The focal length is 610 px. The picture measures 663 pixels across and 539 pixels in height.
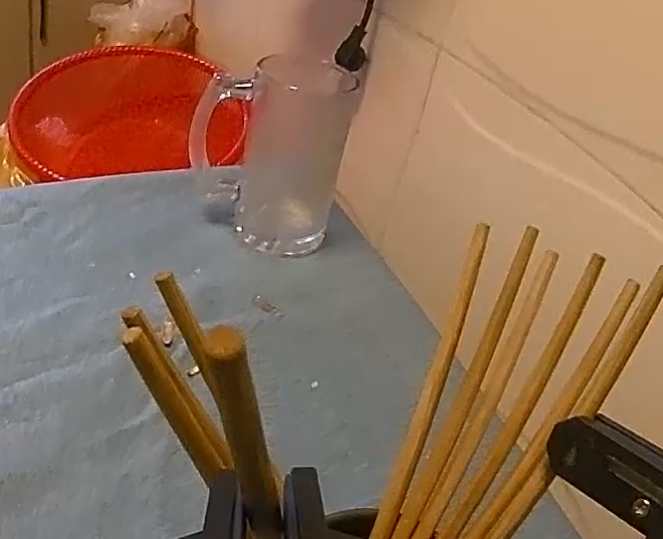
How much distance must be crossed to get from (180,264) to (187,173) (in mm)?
141

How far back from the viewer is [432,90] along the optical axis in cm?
61.4

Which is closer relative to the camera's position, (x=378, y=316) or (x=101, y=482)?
(x=101, y=482)

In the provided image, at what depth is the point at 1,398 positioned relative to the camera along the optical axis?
0.333 m

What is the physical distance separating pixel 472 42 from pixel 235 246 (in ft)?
0.982

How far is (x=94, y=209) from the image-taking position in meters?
0.503

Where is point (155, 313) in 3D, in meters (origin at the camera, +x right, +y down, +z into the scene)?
(-0.124, 0.030, 0.421)

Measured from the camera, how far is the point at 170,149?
88.2cm

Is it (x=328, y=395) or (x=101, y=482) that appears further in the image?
(x=328, y=395)

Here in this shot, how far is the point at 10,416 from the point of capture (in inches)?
12.75

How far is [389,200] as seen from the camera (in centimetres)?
71.4

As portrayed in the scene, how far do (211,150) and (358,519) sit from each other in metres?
0.720

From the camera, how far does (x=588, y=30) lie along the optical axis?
1.421ft

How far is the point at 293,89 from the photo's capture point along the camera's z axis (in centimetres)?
42.8

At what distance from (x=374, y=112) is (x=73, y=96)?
479 millimetres

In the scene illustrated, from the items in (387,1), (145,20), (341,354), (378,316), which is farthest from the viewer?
(145,20)

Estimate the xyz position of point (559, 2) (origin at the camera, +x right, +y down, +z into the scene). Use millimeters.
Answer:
(193, -223, 450)

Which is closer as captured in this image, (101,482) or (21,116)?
(101,482)

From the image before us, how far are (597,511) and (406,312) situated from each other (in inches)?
9.89

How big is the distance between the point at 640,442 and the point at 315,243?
38.9 cm

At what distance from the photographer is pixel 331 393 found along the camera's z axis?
405 mm

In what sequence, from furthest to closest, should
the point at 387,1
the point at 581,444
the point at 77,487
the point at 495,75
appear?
the point at 387,1 > the point at 495,75 > the point at 77,487 > the point at 581,444

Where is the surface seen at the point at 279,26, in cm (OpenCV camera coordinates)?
(-7.3, -37.6, 89.1)
